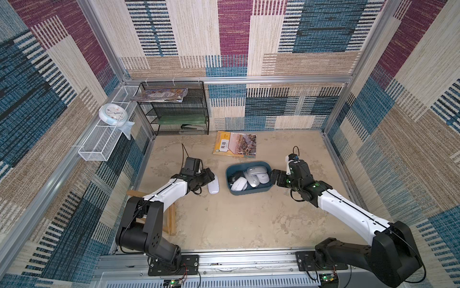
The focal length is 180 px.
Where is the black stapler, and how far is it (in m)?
(184, 126), 1.112 m
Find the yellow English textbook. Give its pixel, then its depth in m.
(240, 144), 1.145 m
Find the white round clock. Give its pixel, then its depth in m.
(111, 114), 0.761 m
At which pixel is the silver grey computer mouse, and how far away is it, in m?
(254, 170), 0.987 m
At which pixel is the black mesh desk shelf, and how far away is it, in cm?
(167, 107), 109.4 cm
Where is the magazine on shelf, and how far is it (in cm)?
(176, 95), 88.7 cm
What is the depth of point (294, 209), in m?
0.89
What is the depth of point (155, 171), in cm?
104.4
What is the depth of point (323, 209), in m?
0.58
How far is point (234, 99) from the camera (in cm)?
108.0
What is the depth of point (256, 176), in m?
0.99
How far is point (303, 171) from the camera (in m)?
0.62
